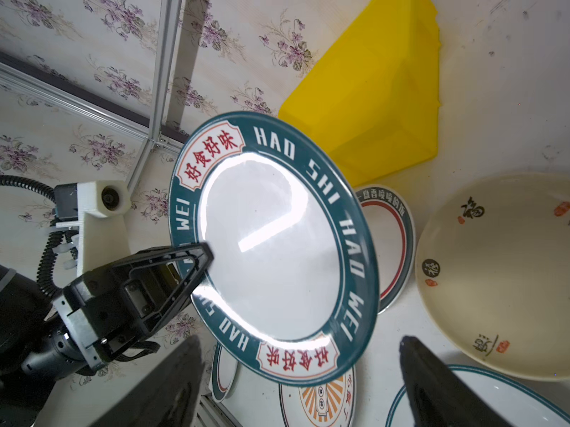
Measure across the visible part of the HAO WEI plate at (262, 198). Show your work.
True span ≈ 16.7 cm
Edges: (227, 113), (322, 383)
Span in pixels = √((322 - 227)² + (383 - 113)²) = 286 px
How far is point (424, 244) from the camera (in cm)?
25.9
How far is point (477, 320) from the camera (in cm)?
21.2
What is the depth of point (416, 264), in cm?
25.8
